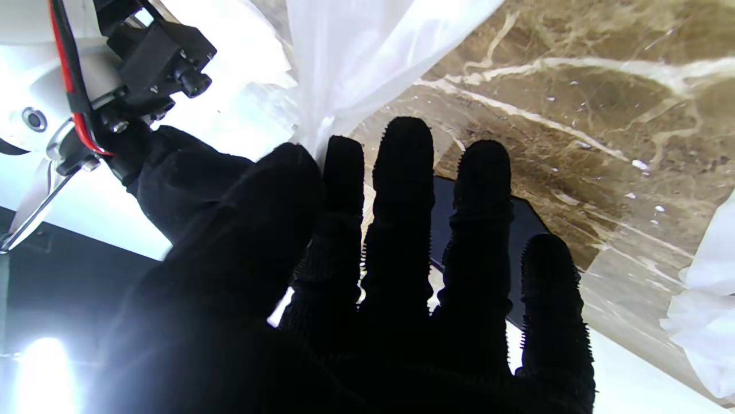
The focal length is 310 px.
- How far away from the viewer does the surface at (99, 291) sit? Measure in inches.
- 96.8 inches
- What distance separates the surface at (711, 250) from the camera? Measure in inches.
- 5.7 inches
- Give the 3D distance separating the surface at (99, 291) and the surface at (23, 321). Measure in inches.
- 17.5 inches
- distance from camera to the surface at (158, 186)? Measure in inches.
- 6.8 inches
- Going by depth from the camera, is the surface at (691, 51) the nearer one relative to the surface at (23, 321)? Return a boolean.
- true
